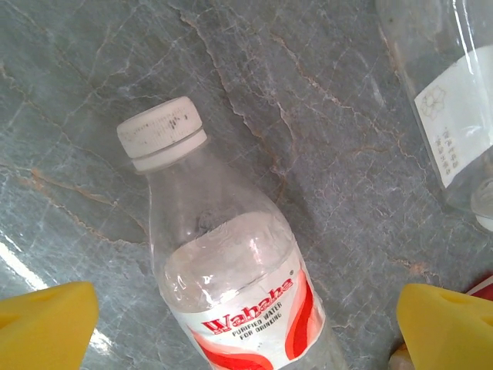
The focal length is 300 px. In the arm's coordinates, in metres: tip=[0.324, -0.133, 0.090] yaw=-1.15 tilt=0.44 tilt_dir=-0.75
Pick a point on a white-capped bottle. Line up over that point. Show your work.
White-capped bottle: at (229, 269)
Where the gripper would land: (223, 263)
Error right in the picture ≈ 0.002 m
Error up in the picture ≈ -0.003 m
Picture right, in the arm's axes = (cos(yaw), sin(yaw)) = (cos(-1.15), sin(-1.15)) = (0.408, -0.913)
Picture up, in the arm's axes = (-sin(yaw), cos(yaw)) = (0.913, 0.408)
Move = error right × picture right + error up × picture up = 0.002 × (0.408, -0.913) + (-0.003) × (0.913, 0.408) = (-0.002, -0.003) m
New position = tip + move = (0.324, -0.133) + (-0.002, -0.003) = (0.322, -0.136) m
Distance to move = √((-0.002)² + (-0.003)²) = 0.004 m
Lined up before moving (within 0.02 m)? 0.004 < 0.02, so yes
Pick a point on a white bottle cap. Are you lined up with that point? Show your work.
White bottle cap: at (158, 136)
Where the gripper would land: (223, 263)
Error right in the picture ≈ -0.017 m
Error up in the picture ≈ 0.047 m
Picture right, in the arm's axes = (cos(yaw), sin(yaw)) = (cos(-1.15), sin(-1.15)) = (0.408, -0.913)
Picture up, in the arm's axes = (-sin(yaw), cos(yaw)) = (0.913, 0.408)
Move = error right × picture right + error up × picture up = -0.017 × (0.408, -0.913) + 0.047 × (0.913, 0.408) = (0.036, 0.035) m
New position = tip + move = (0.324, -0.133) + (0.036, 0.035) = (0.360, -0.098) m
Distance to move = √(0.036² + 0.035²) = 0.050 m
Lined up (within 0.02 m)? 0.050 ≥ 0.02, so no
